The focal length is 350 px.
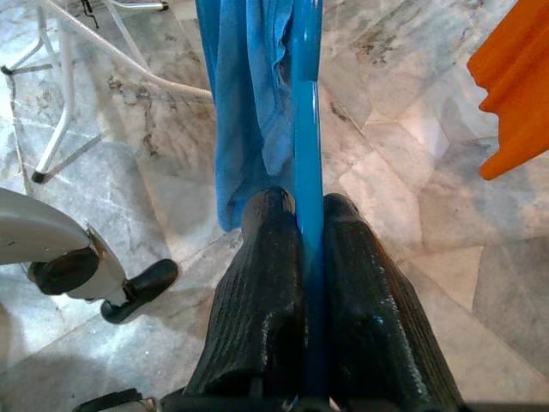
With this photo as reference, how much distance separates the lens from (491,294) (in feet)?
2.42

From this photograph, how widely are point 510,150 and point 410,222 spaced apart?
256mm

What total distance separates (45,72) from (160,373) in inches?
37.34

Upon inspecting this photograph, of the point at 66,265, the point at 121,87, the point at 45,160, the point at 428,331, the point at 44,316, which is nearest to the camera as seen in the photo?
the point at 428,331

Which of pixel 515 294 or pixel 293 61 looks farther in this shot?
pixel 515 294

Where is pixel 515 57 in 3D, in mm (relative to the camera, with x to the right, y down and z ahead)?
(523, -315, 748)

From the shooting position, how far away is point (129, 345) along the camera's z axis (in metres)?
0.70

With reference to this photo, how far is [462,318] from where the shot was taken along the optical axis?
2.355ft

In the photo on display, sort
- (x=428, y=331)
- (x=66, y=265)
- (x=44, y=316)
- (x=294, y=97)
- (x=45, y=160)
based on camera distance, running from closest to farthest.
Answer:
(x=428, y=331) → (x=294, y=97) → (x=66, y=265) → (x=44, y=316) → (x=45, y=160)

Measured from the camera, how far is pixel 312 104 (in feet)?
0.30

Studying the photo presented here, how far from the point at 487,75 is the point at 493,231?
377mm

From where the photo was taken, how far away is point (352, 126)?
3.054 feet

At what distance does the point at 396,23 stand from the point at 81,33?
909 millimetres

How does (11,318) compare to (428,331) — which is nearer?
(428,331)

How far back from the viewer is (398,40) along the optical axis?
41.92 inches

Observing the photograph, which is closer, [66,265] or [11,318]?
[66,265]

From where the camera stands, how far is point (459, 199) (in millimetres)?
838

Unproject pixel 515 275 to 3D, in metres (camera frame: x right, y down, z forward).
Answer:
(0.526, 0.159, 0.756)

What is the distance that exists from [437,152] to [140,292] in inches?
31.04

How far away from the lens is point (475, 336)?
70.1cm

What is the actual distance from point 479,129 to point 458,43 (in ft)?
1.06

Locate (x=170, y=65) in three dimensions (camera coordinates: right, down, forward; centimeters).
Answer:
(-31.5, -41.3, 103.5)

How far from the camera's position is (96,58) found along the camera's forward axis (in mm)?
1057
